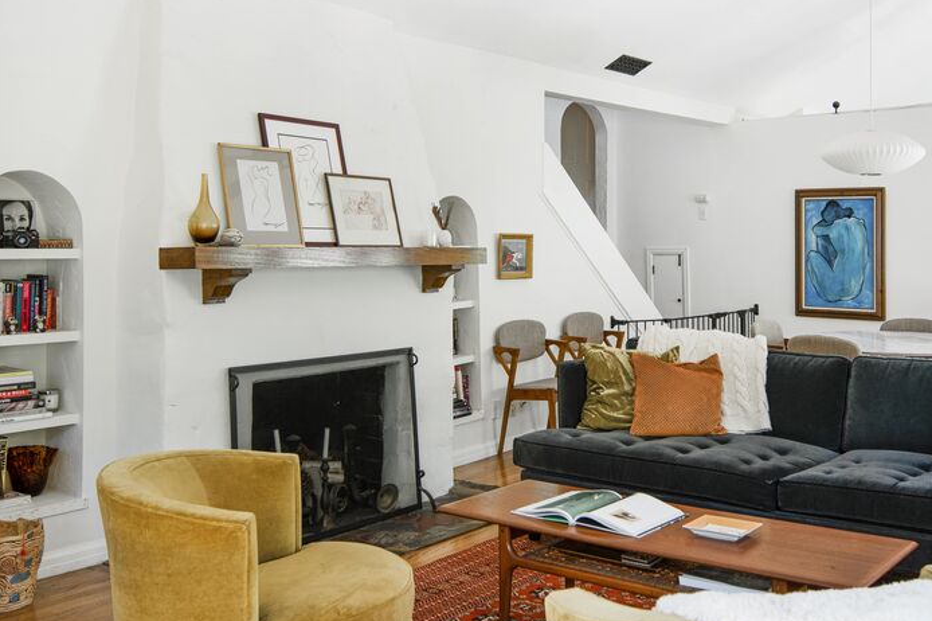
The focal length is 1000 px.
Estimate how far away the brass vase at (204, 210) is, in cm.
430.1
